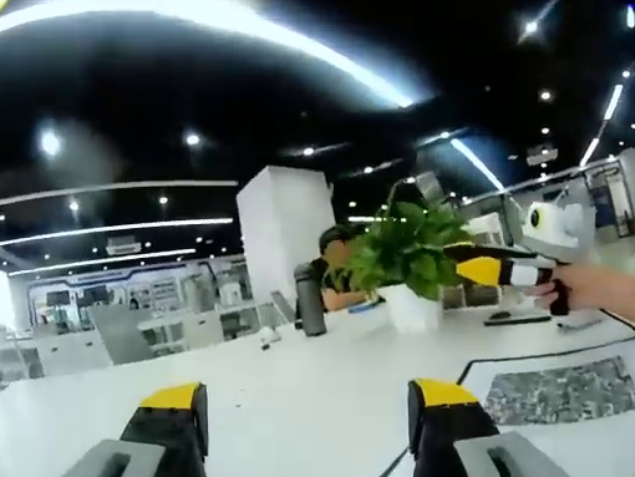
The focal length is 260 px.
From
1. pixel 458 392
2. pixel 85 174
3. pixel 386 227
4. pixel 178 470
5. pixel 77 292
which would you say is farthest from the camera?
pixel 77 292

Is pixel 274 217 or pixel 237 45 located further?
pixel 274 217

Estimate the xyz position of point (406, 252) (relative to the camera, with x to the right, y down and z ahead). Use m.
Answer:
(0.192, 0.027, 0.548)

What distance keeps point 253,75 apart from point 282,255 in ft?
7.433

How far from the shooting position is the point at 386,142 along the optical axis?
13.644 feet

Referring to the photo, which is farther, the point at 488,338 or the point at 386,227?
the point at 386,227

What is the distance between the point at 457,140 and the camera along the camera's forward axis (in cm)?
401.5

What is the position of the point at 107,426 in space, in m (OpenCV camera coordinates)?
(-0.334, 0.290, 0.235)

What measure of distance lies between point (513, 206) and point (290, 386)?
5.848 m

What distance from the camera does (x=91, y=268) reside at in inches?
167.38

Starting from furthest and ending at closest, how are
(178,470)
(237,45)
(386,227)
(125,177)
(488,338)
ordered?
(125,177) → (237,45) → (386,227) → (488,338) → (178,470)

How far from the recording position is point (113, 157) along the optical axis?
258.2 centimetres

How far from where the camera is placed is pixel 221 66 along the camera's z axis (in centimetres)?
213.8

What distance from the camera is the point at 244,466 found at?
0.618 ft

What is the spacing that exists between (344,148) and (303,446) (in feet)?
14.162

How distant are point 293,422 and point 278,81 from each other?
310.2 cm

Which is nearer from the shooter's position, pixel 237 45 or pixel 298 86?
pixel 237 45

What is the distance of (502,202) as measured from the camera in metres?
4.531

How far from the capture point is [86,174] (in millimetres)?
2538

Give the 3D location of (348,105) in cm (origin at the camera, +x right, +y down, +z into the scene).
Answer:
(42.3, -180.1, 322.9)

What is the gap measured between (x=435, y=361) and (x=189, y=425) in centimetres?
43.3

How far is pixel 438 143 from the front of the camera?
413.4 cm

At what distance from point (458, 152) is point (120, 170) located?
566.8 centimetres
